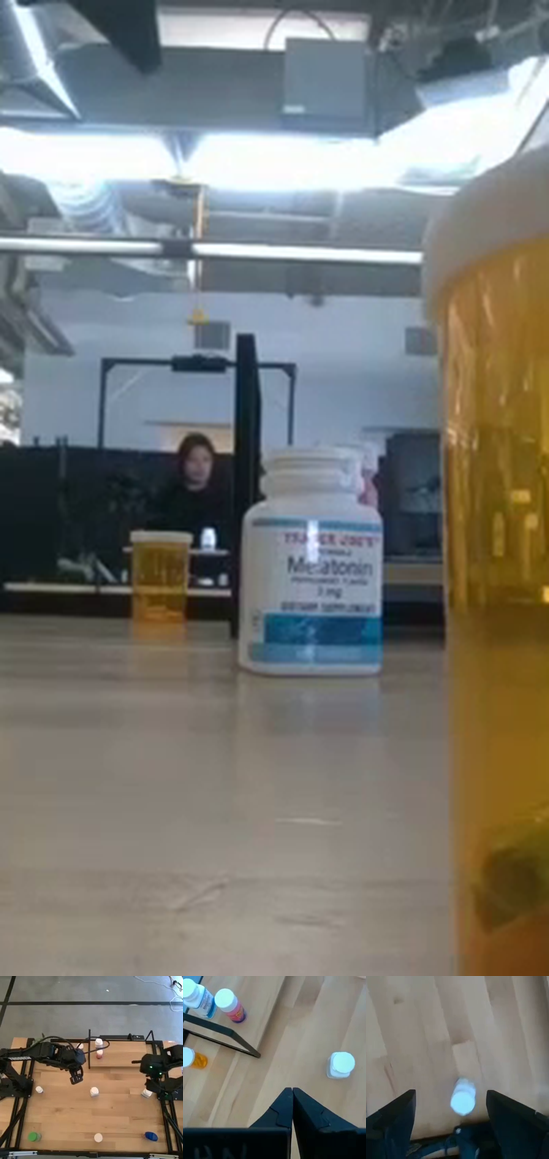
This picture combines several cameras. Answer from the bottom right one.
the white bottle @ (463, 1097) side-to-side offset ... Right: 34 mm.
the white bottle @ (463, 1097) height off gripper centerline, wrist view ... Down: 84 mm.
